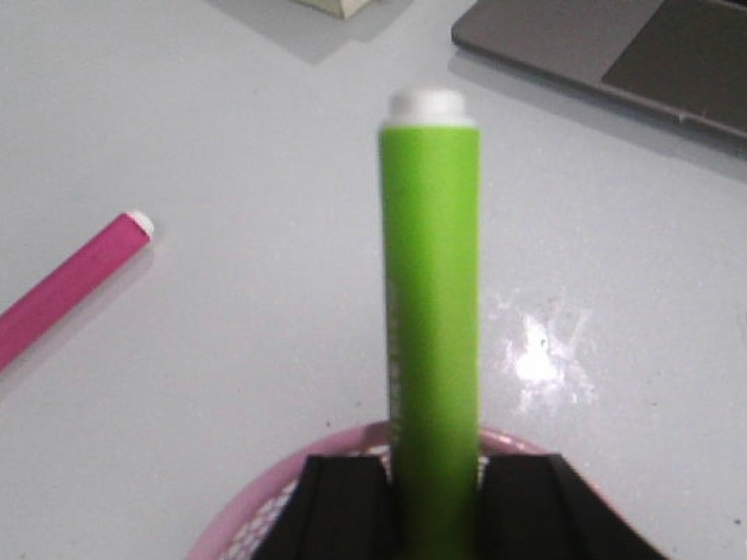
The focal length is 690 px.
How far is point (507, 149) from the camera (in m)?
0.32
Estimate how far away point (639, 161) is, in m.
0.31
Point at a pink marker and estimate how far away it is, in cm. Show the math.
Location: (125, 235)
Edge pixels: (42, 282), (67, 310)
Size in the image = √((67 - 42)² + (310 - 282)²) = 38 px
Actual size ≈ 1.4 cm
Depth = focal length · actual size / size in the image = 690 · 1.4 / 38 = 25.4 cm
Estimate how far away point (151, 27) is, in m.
0.39
